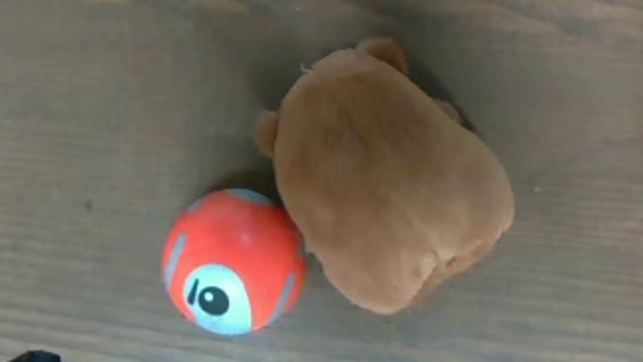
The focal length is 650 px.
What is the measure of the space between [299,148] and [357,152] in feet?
0.078

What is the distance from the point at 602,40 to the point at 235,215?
21.0 cm

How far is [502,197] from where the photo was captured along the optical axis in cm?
25.4

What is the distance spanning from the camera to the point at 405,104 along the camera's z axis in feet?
0.772

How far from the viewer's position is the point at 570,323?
299mm

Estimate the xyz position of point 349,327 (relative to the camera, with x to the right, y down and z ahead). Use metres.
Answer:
(0.013, 0.067, 0.300)

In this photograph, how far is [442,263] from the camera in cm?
24.0

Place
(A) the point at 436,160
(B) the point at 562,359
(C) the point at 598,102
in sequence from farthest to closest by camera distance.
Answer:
(C) the point at 598,102 > (B) the point at 562,359 > (A) the point at 436,160

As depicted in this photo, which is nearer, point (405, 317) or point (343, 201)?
point (343, 201)

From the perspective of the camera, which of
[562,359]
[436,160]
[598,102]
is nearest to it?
[436,160]

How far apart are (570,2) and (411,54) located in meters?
0.090

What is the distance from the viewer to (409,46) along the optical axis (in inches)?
12.77

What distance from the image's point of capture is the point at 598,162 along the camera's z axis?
0.313 metres

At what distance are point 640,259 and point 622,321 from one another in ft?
0.102

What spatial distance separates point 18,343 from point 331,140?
6.95 inches

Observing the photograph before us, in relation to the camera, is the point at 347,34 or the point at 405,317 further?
the point at 347,34

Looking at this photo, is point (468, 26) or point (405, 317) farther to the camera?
point (468, 26)

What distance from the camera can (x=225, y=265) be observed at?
0.814 feet

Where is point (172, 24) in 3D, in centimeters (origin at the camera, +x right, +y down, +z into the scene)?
(-7.4, -7.8, 32.7)

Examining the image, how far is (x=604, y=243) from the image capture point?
0.306 m

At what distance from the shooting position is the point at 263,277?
0.824ft

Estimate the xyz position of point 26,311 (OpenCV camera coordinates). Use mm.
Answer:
(-132, 59, 302)

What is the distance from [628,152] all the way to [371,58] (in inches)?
5.98
